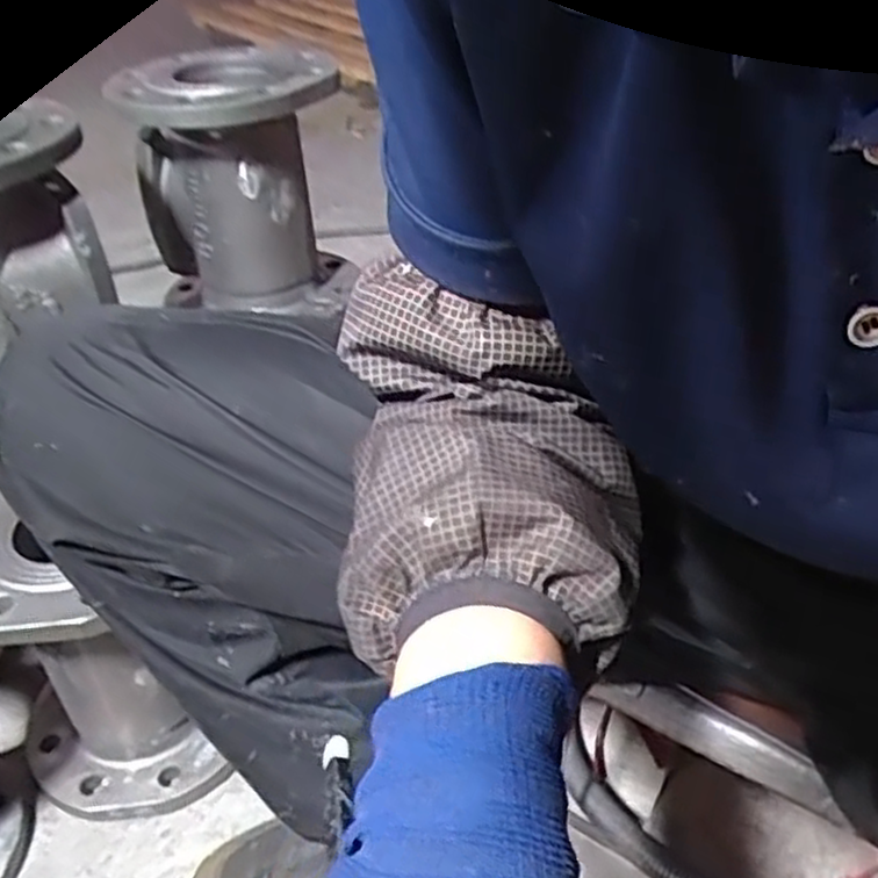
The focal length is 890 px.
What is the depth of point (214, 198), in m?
0.729
